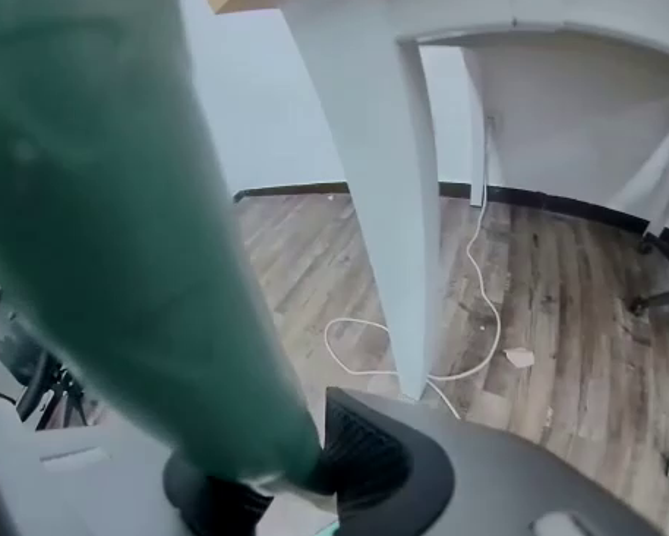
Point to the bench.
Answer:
[387, 177]

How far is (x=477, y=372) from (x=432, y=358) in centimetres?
13.5

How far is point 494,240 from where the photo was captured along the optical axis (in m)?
0.813

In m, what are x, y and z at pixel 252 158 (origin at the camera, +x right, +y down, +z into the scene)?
(-0.628, -0.864, 1.586)

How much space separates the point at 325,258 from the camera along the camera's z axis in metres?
1.056

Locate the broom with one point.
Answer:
[116, 205]

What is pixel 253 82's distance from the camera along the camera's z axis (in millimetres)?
1073

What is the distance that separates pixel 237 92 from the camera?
116.6 cm

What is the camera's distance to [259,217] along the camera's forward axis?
1608 mm

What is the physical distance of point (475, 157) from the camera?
2.741ft

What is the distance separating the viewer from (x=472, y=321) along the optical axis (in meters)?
0.632

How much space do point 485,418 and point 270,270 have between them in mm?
1065

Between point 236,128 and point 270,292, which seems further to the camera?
point 236,128

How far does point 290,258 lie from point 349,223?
364mm

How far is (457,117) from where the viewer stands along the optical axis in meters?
0.787

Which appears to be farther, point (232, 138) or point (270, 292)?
point (232, 138)

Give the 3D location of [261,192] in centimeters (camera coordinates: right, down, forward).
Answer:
(-62.8, -66.3, 182.6)

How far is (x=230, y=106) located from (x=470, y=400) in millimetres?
1992

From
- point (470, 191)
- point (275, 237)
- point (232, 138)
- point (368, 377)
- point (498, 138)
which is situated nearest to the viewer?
point (368, 377)
